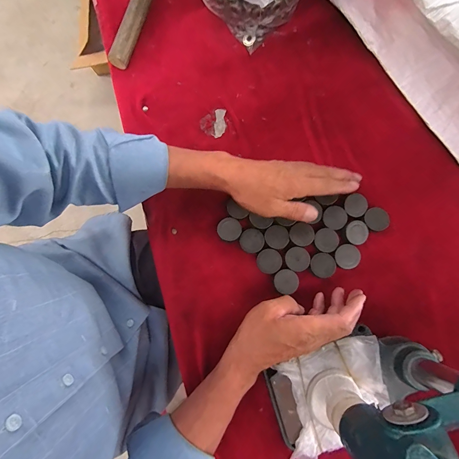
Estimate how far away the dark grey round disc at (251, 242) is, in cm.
37.9
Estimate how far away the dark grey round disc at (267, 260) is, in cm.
37.3
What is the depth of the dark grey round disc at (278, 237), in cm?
37.4
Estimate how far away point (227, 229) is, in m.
0.38
